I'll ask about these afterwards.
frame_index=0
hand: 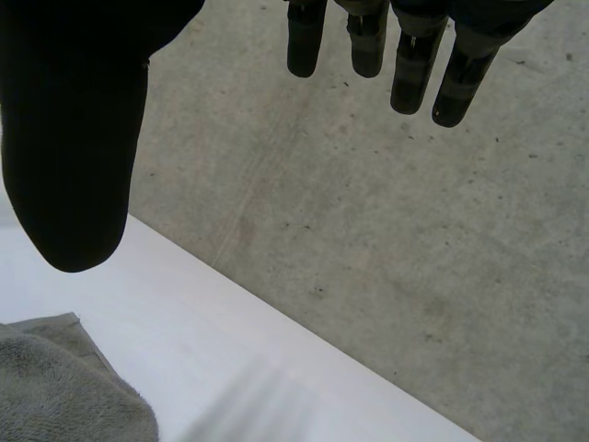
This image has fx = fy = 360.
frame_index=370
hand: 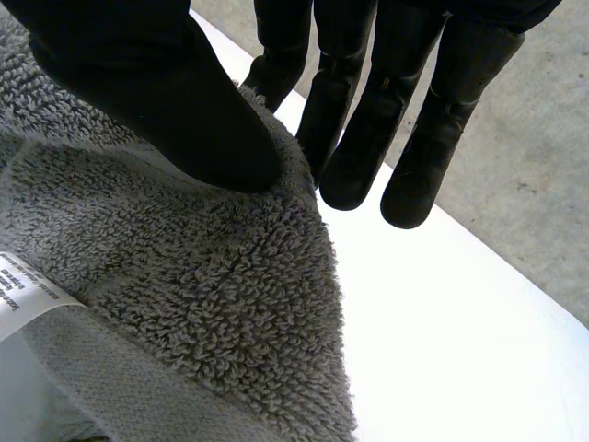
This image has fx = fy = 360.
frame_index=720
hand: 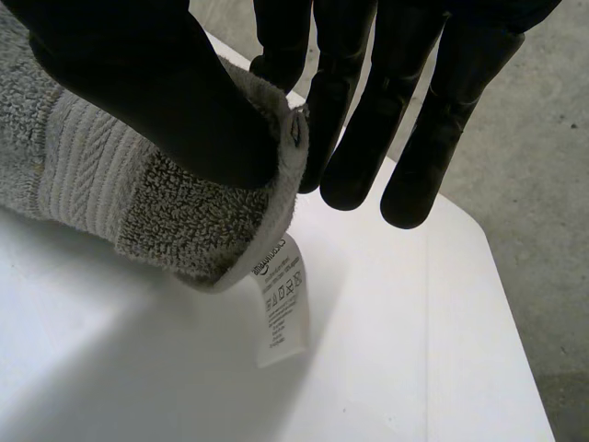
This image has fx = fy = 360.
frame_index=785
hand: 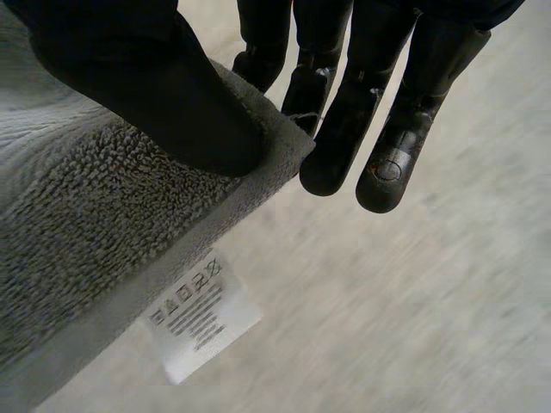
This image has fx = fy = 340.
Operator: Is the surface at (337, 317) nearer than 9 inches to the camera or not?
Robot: no
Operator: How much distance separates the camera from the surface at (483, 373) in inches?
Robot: I'd say 22.8 inches.
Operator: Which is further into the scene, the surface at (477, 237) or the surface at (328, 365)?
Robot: That's the surface at (477, 237).
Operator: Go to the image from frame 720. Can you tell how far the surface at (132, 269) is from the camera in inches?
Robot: Around 7.6 inches.
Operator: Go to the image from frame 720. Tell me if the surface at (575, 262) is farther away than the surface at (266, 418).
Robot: yes
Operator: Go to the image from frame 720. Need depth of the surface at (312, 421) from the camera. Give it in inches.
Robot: Looks like 7.2 inches.
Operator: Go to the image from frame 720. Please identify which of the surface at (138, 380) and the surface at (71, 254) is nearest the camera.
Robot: The surface at (138, 380) is nearer.
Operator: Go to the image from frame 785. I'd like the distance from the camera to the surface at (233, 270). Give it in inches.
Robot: About 21.7 inches from the camera.
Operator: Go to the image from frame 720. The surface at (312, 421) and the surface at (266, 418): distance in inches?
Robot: 1.1 inches
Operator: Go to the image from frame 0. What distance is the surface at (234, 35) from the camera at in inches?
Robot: The depth is 27.2 inches.
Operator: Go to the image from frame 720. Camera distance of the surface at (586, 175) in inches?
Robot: Around 23.3 inches.
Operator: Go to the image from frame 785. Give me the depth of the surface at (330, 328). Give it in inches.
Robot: Its depth is about 21.8 inches.
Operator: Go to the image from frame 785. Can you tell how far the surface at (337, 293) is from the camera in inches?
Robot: That's 22.4 inches.
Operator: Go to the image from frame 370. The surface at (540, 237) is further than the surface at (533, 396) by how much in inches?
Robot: by 10.0 inches
